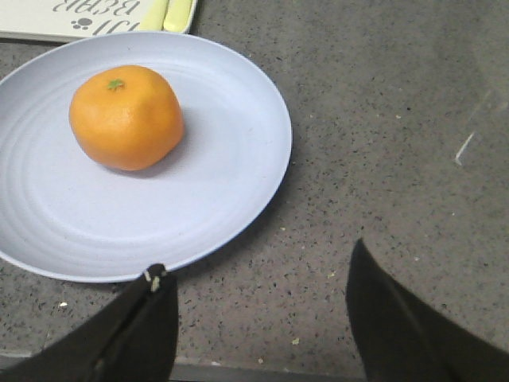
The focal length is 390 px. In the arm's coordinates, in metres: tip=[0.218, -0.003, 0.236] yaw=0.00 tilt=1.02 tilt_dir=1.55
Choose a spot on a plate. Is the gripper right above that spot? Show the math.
Plate: pixel (80, 220)
Spot straight below the gripper: (257, 380)
Gap right in the image ≈ -0.117 m
Gap up in the image ≈ 0.098 m
Image right, in the arm's axes = (cos(yaw), sin(yaw)) = (cos(0.00), sin(0.00)) = (1.000, 0.000)
Image up, in the arm's axes = (-sin(yaw), cos(yaw)) = (0.000, 1.000)
Move = gap right × image right + gap up × image up = -0.117 × (1.000, 0.000) + 0.098 × (0.000, 1.000) = (-0.117, 0.098) m
Goal = tip + move = (0.218, -0.003) + (-0.117, 0.098) = (0.101, 0.095) m
Length of the move = √((-0.117)² + 0.098²) = 0.153 m
Lined up (within 0.02 m)? 0.153 ≥ 0.02, so no
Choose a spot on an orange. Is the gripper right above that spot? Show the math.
Orange: pixel (126, 119)
Spot straight below the gripper: (257, 380)
Gap right in the image ≈ -0.080 m
Gap up in the image ≈ 0.137 m
Image right, in the arm's axes = (cos(yaw), sin(yaw)) = (cos(0.00), sin(0.00)) = (1.000, 0.000)
Image up, in the arm's axes = (-sin(yaw), cos(yaw)) = (0.000, 1.000)
Move = gap right × image right + gap up × image up = -0.080 × (1.000, 0.000) + 0.137 × (0.000, 1.000) = (-0.080, 0.137) m
Goal = tip + move = (0.218, -0.003) + (-0.080, 0.137) = (0.138, 0.134) m
Length of the move = √((-0.080)² + 0.137²) = 0.159 m
Lined up (within 0.02 m)? 0.159 ≥ 0.02, so no
